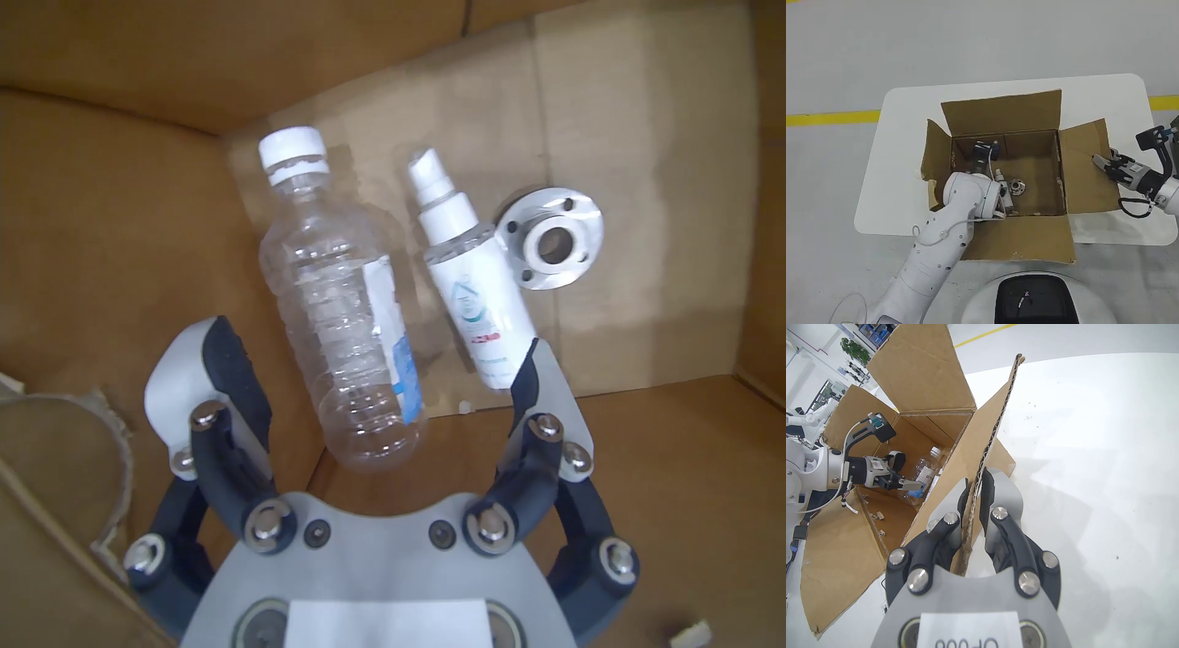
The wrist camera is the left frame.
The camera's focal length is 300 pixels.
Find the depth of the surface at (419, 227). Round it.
Approx. 18 cm
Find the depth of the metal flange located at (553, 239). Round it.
Approx. 16 cm
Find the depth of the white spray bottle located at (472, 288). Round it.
Approx. 15 cm
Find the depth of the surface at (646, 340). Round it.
Approx. 18 cm
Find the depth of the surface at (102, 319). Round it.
Approx. 10 cm
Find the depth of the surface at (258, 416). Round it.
Approx. 10 cm
